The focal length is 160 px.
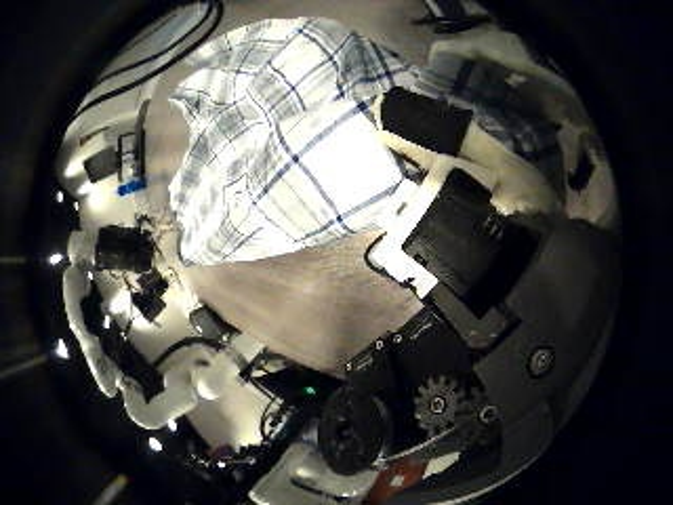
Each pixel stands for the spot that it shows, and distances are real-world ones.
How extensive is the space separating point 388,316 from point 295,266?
0.370 feet

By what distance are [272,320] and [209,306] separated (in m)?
0.431

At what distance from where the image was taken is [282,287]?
0.203 metres

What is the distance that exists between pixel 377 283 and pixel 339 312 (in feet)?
0.212

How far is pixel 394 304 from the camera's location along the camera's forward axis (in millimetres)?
138

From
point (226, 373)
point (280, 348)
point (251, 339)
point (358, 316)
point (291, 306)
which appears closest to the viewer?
point (358, 316)

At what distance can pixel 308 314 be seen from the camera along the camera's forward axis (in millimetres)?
203

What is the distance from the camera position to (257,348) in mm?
473

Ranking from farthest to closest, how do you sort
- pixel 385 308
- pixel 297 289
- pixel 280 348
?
pixel 280 348
pixel 297 289
pixel 385 308

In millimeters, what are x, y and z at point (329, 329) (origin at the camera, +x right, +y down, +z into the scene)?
(-2, 108, 197)

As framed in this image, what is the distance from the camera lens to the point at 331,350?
8.61 inches

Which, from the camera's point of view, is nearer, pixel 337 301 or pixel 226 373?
pixel 337 301

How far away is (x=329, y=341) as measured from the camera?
0.210 meters

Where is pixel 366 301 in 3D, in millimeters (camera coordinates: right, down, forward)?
(36, 53, 151)

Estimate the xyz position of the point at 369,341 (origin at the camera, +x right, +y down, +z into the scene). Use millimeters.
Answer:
(47, 115, 174)

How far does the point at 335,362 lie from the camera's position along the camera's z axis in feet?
0.761

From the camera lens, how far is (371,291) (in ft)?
0.474

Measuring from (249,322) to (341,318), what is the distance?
10.80 inches

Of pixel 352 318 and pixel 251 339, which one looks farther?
pixel 251 339

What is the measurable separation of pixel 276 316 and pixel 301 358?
121mm

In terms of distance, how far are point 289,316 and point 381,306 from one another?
0.149 m

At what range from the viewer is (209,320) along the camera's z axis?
4.231 ft

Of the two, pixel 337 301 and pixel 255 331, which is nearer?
pixel 337 301
